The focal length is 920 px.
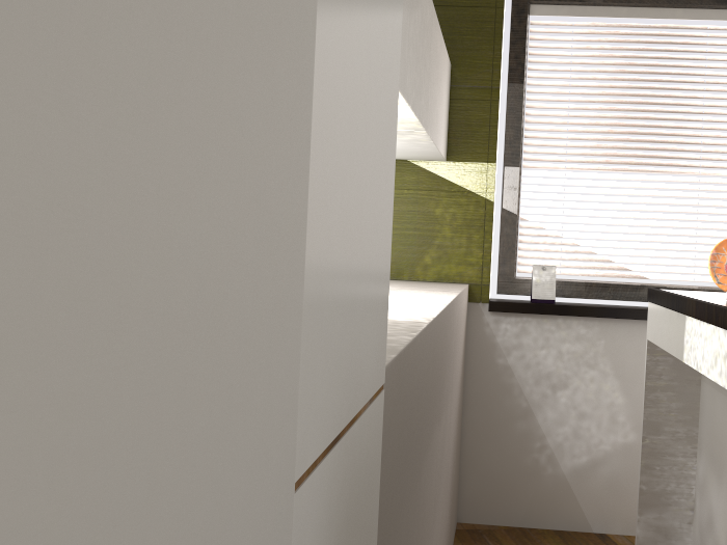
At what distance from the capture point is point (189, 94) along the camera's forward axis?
0.42 metres

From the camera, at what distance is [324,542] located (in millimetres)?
829

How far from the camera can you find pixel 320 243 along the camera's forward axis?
0.74 m

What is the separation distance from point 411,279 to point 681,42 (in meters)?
1.66

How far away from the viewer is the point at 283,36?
22.7 inches

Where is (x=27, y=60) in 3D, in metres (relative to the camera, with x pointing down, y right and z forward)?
(-0.06, -0.10, 0.28)

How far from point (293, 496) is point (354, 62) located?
0.40m

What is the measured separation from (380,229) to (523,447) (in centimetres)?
322

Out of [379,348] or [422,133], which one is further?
[422,133]

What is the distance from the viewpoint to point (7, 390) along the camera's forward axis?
11.0 inches

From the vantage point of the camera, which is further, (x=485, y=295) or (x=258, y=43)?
(x=485, y=295)

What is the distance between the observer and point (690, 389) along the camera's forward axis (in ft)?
11.0

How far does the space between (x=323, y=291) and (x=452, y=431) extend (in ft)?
8.45

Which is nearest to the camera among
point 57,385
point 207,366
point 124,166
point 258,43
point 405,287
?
point 57,385

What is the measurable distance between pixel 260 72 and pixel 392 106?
62 cm

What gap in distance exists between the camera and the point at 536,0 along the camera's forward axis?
13.8 feet

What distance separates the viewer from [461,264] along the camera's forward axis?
13.6 feet

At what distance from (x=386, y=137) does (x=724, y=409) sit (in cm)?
231

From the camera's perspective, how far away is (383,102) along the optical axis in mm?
1058

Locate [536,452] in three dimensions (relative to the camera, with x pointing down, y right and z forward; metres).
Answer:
(0.81, 0.78, 4.10)

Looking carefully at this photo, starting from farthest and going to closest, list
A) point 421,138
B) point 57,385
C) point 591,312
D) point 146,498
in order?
point 591,312
point 421,138
point 146,498
point 57,385

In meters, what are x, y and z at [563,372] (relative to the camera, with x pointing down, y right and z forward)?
(0.45, 0.89, 4.08)

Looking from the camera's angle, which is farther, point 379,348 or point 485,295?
point 485,295
